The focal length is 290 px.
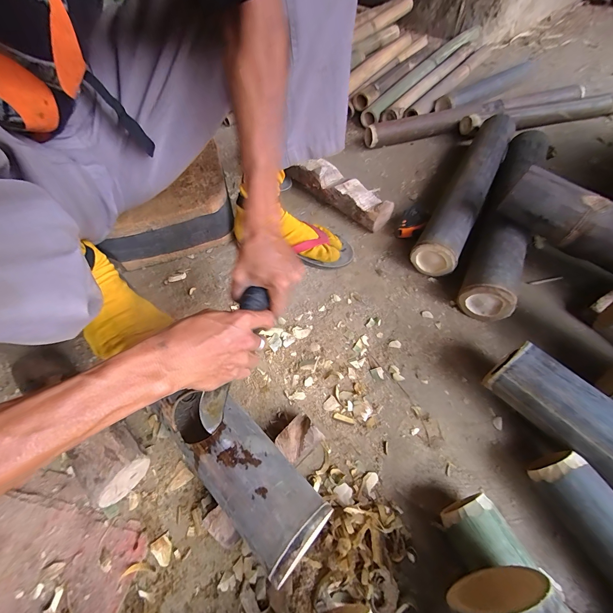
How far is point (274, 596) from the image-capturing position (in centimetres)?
32.0

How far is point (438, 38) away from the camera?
1278mm

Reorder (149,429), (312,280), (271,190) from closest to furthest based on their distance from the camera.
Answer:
1. (271,190)
2. (149,429)
3. (312,280)

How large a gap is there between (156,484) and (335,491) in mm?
235

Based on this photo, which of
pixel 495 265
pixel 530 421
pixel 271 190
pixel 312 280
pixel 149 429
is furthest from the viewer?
pixel 312 280

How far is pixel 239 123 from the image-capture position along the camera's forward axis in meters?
0.32

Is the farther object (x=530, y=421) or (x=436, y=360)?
(x=436, y=360)

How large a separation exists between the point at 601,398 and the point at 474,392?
133 millimetres

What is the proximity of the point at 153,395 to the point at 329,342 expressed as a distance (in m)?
0.30

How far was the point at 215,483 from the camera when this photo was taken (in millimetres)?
301

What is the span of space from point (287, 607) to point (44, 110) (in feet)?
1.67

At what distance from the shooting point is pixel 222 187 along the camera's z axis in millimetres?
560

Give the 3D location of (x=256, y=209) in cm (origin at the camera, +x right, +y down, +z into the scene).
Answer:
(-5.7, -11.1, 33.9)

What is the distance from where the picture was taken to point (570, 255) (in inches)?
20.69

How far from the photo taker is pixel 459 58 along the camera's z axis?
39.72 inches

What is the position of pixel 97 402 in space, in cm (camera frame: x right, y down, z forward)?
(-15.4, 7.1, 21.7)

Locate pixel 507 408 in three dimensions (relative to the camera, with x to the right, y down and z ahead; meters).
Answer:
(0.280, 0.143, 0.410)

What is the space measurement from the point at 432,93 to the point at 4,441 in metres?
1.12

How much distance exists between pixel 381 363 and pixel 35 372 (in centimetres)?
50.1

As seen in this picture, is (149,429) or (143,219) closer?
(149,429)

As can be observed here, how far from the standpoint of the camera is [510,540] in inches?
11.42

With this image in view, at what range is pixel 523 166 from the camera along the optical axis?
572mm

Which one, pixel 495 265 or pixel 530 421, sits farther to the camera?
pixel 495 265
